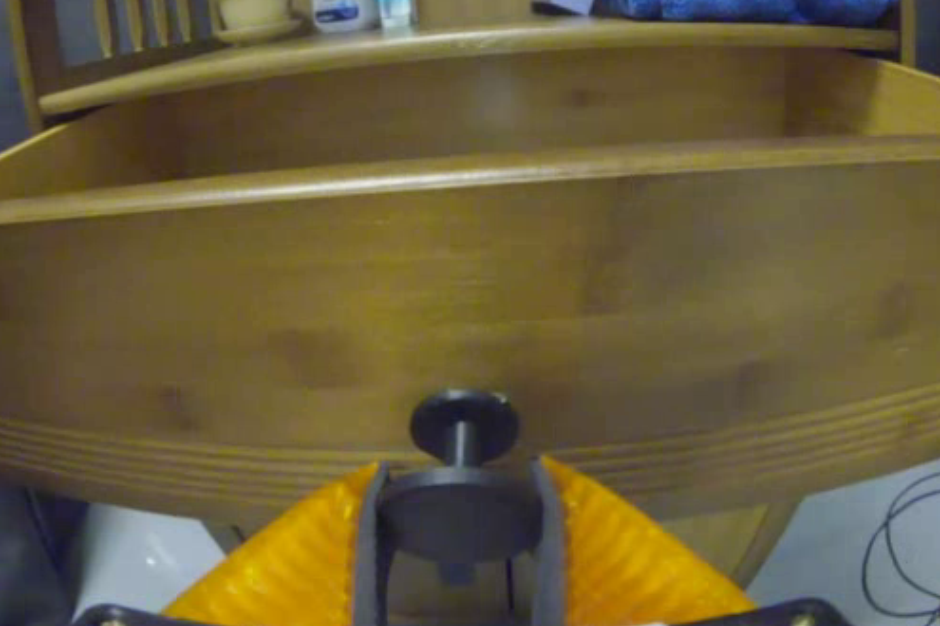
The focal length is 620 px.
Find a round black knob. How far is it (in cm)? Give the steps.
Position in the image: (462, 425)
Opposite edges: (411, 427), (519, 427)
Size in pixels = 519 - 411 = 108 px
True size ≈ 2.8 cm
Depth = focal length × true size / size in pixels = 620 × 2.8 / 108 = 16.1 cm
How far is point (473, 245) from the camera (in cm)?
14.1
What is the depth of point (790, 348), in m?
0.153
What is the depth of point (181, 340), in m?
0.153
